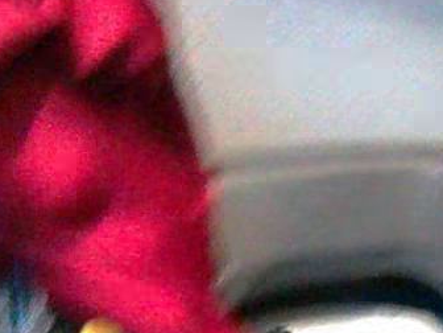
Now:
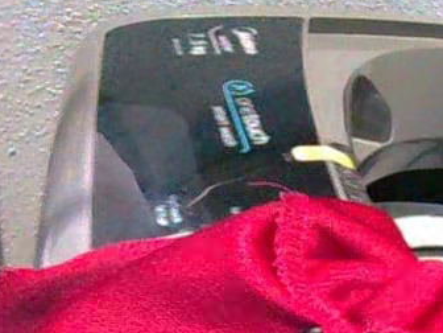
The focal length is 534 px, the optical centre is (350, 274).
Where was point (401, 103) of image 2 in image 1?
[233, 239]
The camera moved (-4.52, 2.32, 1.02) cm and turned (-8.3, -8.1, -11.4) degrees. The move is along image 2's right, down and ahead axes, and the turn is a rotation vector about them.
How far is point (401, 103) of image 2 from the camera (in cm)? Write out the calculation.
In image 1: (233, 239)
Lens distortion: small
Without the rotation = (233, 239) rotated by (8.3, 8.1, 11.4) degrees = (325, 147)
Shift in x = 325 - 401 = -76 px
Pixels from centre = 325 - 350 = -25 px
Depth = (focal length * move right - pixels from centre * move ahead) / shift = (534 * (-4.52) - (-25) * 1.02) / (-76) = (-2413.68 - (-25.5)) / (-76) = -2388.18 / (-76) = 31.4 cm
